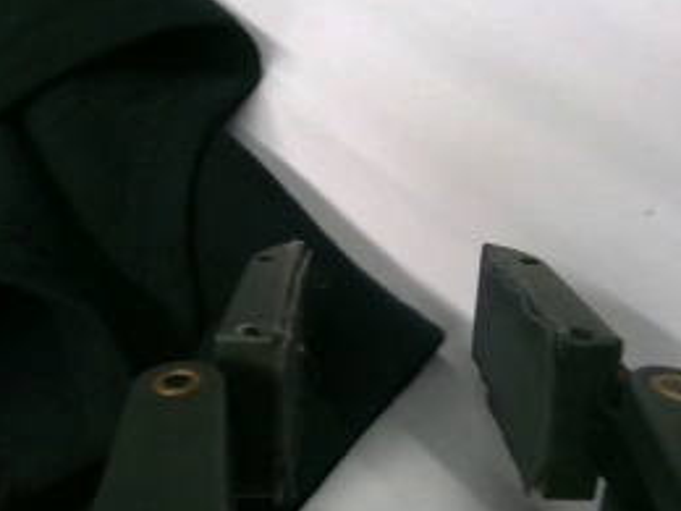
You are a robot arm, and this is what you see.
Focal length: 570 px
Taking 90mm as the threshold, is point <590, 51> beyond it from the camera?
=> Yes.
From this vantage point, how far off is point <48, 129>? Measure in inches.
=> About 5.4in.
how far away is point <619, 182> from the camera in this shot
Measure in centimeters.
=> About 12.4cm.
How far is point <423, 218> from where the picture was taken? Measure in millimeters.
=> About 131mm.
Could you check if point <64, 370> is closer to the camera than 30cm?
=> Yes.
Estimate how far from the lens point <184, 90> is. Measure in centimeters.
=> About 14.9cm.
